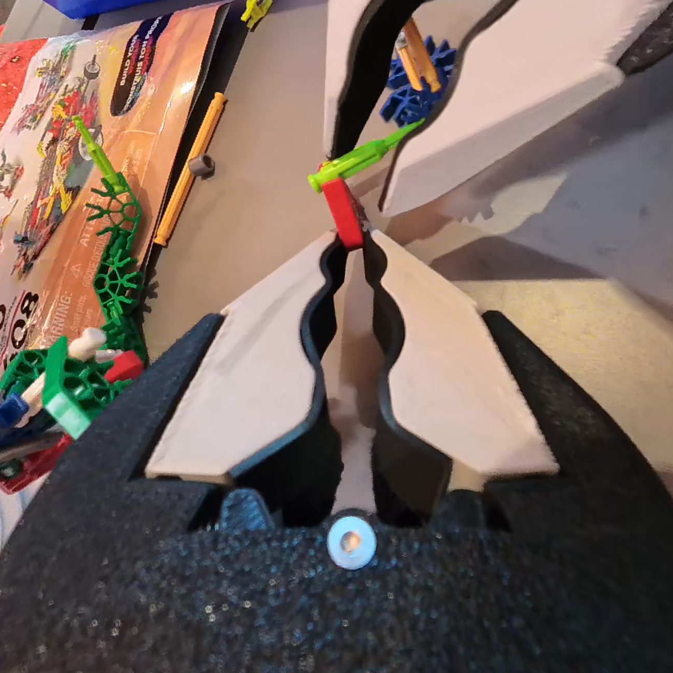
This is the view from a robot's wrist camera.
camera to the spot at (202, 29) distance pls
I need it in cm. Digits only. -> 20.0
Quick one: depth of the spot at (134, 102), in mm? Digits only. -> 226
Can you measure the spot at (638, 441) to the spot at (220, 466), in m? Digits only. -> 0.108
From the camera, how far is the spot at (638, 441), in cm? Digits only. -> 11.2
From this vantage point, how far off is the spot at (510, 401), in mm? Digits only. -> 75
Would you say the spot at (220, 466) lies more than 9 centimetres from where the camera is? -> No
